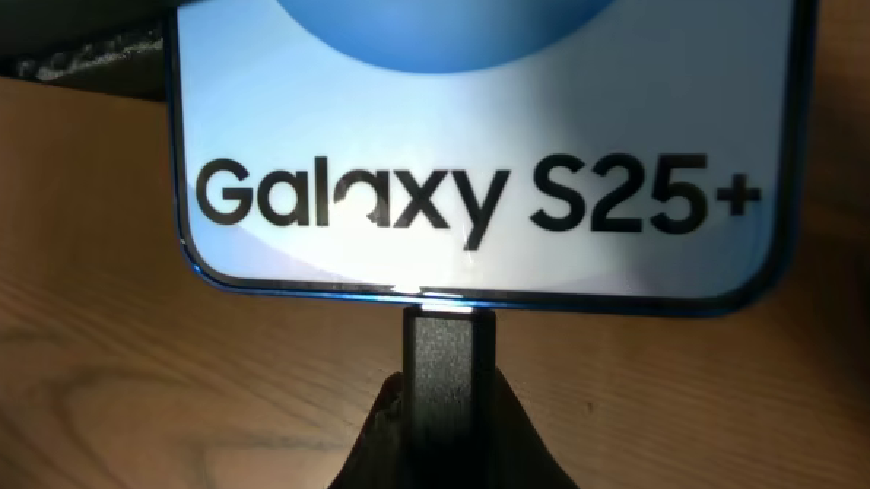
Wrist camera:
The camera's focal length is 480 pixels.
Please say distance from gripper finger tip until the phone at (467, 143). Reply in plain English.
Measured from the fingertips, the phone at (467, 143) is 5.9 cm away.
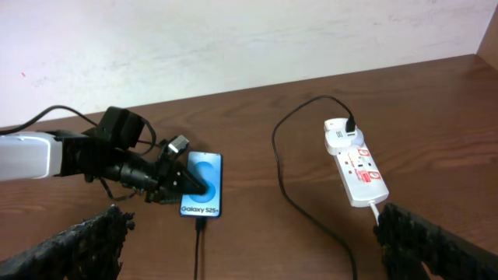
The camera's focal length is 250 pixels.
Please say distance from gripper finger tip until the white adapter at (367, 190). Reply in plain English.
Measured from the fingertips, the white adapter at (367, 190) is 39.3 cm away.
